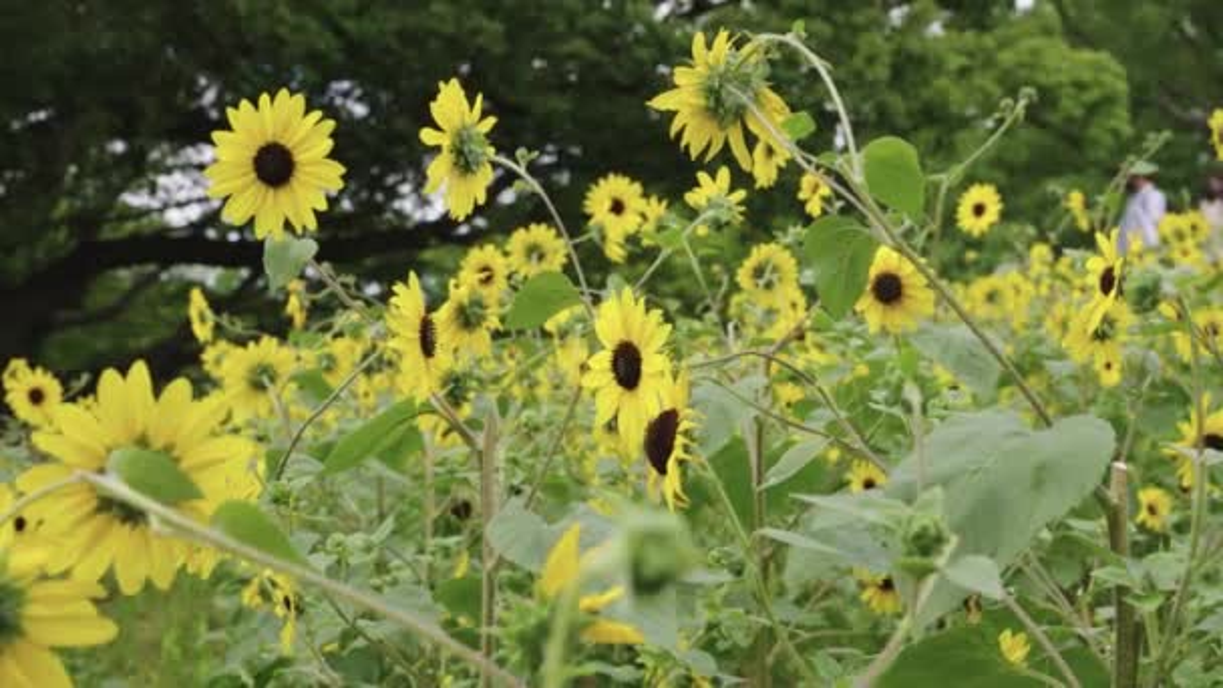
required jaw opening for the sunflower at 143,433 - 0.107 metres
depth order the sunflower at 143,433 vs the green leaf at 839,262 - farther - the green leaf
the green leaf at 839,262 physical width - 0.039 metres
